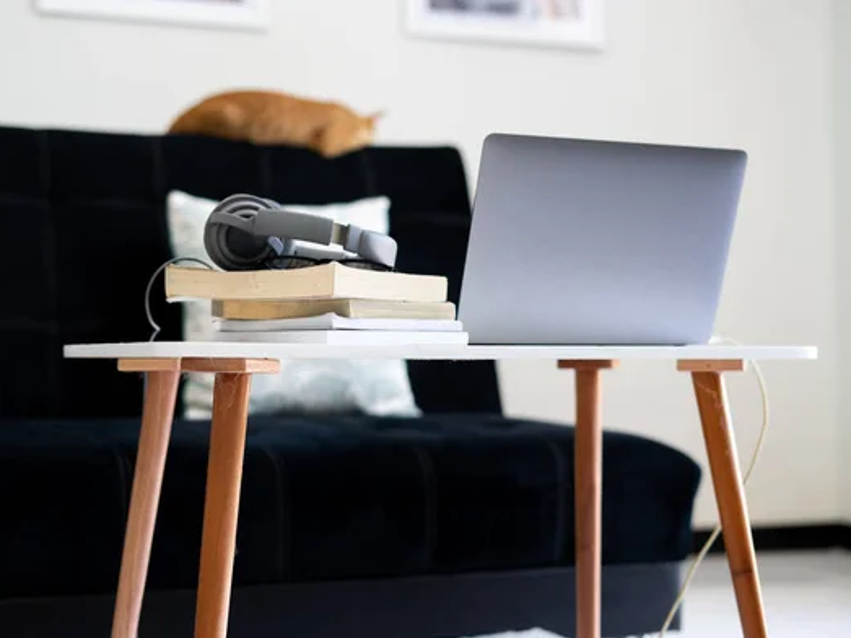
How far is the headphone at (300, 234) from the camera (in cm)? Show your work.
Edges: (203, 239), (394, 240)
Real size across the line of sight ≈ 21.1 cm
Size in pixels = sqrt((394 - 203)^2 + (240 - 239)^2) = 191 px
Focal length ≈ 2520 px
Depth = focal length * real size / size in pixels = 2520 * 21.1 / 191 = 278.4 cm
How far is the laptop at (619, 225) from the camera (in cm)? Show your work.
Edges: (469, 238), (732, 238)
Real size across the line of sight ≈ 29.5 cm
Size in pixels = 732 - 469 = 263 px
Depth = focal length * real size / size in pixels = 2520 * 29.5 / 263 = 282.7 cm
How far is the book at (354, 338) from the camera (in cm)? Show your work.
Edges: (211, 338), (466, 337)
Real size across the line of sight ≈ 27.0 cm
Size in pixels = sqrt((466 - 211)^2 + (338 - 337)^2) = 255 px
Depth = focal length * real size / size in pixels = 2520 * 27.0 / 255 = 266.8 cm
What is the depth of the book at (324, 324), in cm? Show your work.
Edges: (217, 322), (461, 324)
Real size across the line of sight ≈ 26.1 cm
Size in pixels = sqrt((461 - 217)^2 + (324 - 322)^2) = 244 px
Depth = focal length * real size / size in pixels = 2520 * 26.1 / 244 = 269.6 cm
